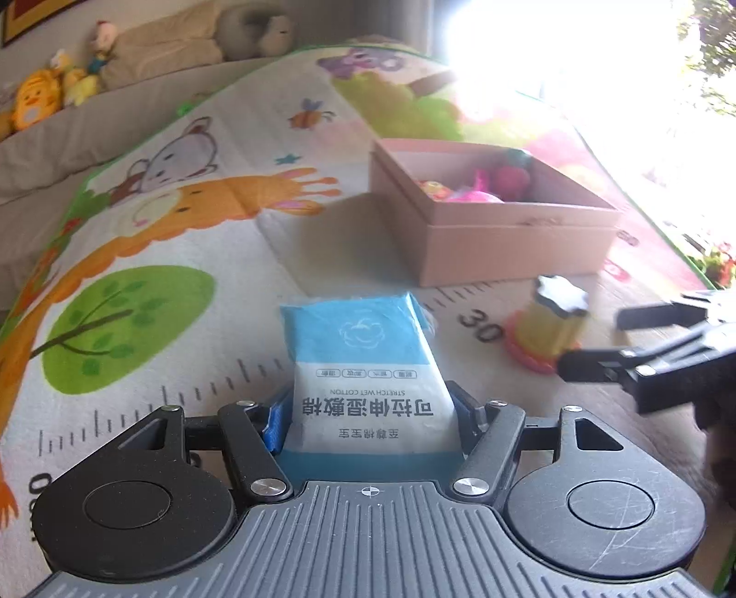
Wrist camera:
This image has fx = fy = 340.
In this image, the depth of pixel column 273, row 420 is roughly 97 mm.
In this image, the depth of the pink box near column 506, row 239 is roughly 240 mm.
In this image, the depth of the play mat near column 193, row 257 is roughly 277 mm.
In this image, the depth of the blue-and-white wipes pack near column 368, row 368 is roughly 113 mm.
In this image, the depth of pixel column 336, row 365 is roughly 114 mm.
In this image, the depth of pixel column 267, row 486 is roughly 61 mm.
